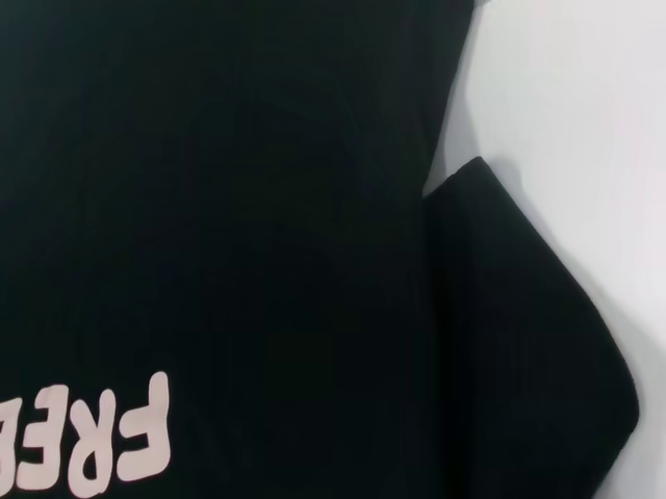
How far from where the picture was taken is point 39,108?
0.483 metres

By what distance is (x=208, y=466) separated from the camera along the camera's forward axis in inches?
10.87

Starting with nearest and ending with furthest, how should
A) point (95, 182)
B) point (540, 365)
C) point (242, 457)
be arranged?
point (540, 365)
point (242, 457)
point (95, 182)

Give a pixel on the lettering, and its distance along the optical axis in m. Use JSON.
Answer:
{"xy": [103, 442], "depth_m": 0.316}

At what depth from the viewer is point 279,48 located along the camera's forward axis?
35.3 centimetres

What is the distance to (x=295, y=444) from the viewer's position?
0.842 feet

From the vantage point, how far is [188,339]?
0.310 meters

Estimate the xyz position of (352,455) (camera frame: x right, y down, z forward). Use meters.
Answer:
(0.005, 0.078, 0.242)

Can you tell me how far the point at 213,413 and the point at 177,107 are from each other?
0.195 m

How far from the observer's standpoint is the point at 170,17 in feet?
1.407

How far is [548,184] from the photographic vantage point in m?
0.241

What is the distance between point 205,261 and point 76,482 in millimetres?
126

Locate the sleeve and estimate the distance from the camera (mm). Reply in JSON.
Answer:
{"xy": [519, 352], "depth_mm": 224}

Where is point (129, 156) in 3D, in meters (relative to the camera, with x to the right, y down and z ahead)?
(-0.131, -0.059, 0.396)

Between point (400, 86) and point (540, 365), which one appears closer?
point (540, 365)

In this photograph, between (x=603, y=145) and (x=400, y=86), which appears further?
(x=400, y=86)

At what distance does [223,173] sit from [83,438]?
15.4cm

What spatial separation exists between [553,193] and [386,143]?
80 mm

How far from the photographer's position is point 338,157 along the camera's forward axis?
299 millimetres
